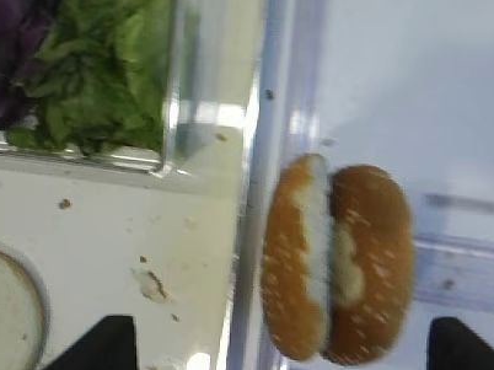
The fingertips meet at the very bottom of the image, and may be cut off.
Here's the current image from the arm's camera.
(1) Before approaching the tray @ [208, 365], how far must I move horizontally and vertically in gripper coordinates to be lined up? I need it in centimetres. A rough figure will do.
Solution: The gripper should go 4 centimetres left and 14 centimetres down.
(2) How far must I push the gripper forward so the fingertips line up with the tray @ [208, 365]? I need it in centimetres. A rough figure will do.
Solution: Looks like 18 centimetres.
